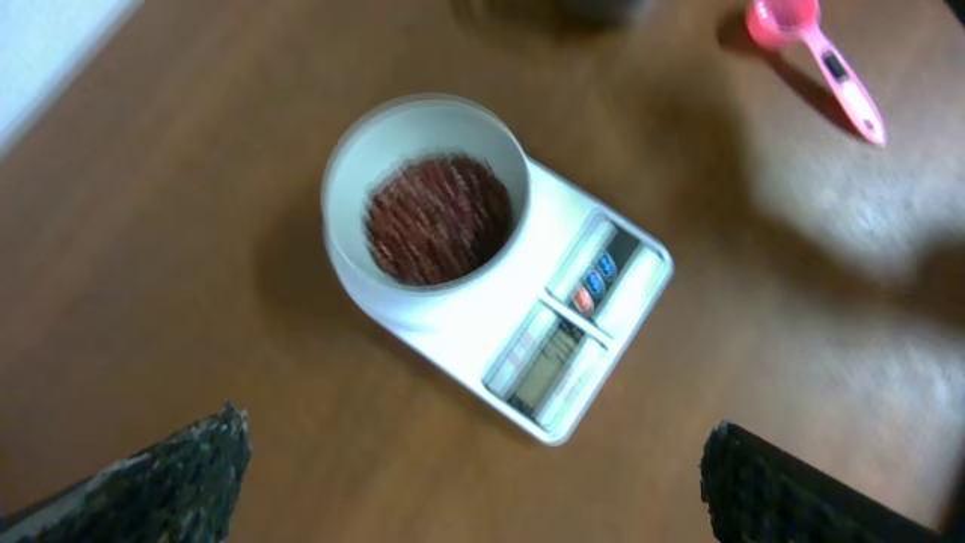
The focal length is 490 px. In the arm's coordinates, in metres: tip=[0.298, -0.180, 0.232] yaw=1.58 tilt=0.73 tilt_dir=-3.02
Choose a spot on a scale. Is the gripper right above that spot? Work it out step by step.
Scale: at (534, 361)
Where the gripper would land: (516, 417)
Error right in the image ≈ 0.012 m
Error up in the image ≈ 0.036 m
Image right, in the arm's axes = (cos(yaw), sin(yaw)) = (cos(1.58), sin(1.58)) = (-0.009, 1.000)
Image up, in the arm's axes = (-sin(yaw), cos(yaw)) = (-1.000, -0.009)
Move = error right * image right + error up * image up = 0.012 * (-0.009, 1.000) + 0.036 * (-1.000, -0.009) = (-0.036, 0.012) m
New position = tip + move = (0.298, -0.180) + (-0.036, 0.012) = (0.262, -0.168) m
Distance to move = sqrt((-0.036)^2 + 0.012^2) = 0.038 m
Lined up (within 0.02 m)? 0.038 >= 0.02, so no
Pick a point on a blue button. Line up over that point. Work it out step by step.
Blue button: at (608, 266)
Where the gripper would land: (516, 417)
Error right in the image ≈ 0.063 m
Error up in the image ≈ 0.099 m
Image right, in the arm's axes = (cos(yaw), sin(yaw)) = (cos(1.58), sin(1.58)) = (-0.009, 1.000)
Image up, in the arm's axes = (-sin(yaw), cos(yaw)) = (-1.000, -0.009)
Move = error right * image right + error up * image up = 0.063 * (-0.009, 1.000) + 0.099 * (-1.000, -0.009) = (-0.100, 0.062) m
New position = tip + move = (0.298, -0.180) + (-0.100, 0.062) = (0.198, -0.118) m
Distance to move = sqrt((-0.100)^2 + 0.062^2) = 0.118 m
Already lined up (within 0.02 m)? 0.118 >= 0.02, so no
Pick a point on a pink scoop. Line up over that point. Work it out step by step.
Pink scoop: at (789, 21)
Where the gripper would land: (516, 417)
Error right in the image ≈ 0.214 m
Error up in the image ≈ 0.297 m
Image right, in the arm's axes = (cos(yaw), sin(yaw)) = (cos(1.58), sin(1.58)) = (-0.009, 1.000)
Image up, in the arm's axes = (-sin(yaw), cos(yaw)) = (-1.000, -0.009)
Move = error right * image right + error up * image up = 0.214 * (-0.009, 1.000) + 0.297 * (-1.000, -0.009) = (-0.299, 0.211) m
New position = tip + move = (0.298, -0.180) + (-0.299, 0.211) = (-0.001, 0.031) m
Distance to move = sqrt((-0.299)^2 + 0.211^2) = 0.366 m
Already lined up (within 0.02 m)? 0.366 >= 0.02, so no
